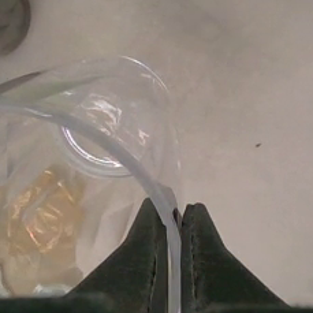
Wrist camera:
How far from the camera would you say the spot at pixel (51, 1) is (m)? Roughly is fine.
About 0.35 m from the camera.
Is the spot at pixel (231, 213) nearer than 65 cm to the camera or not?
yes
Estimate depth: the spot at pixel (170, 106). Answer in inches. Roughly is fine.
14 in, roughly.
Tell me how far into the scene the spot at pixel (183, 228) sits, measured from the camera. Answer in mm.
Roughly 119 mm.
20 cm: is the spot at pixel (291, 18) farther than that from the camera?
yes
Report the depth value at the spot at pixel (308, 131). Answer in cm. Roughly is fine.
33 cm, roughly.
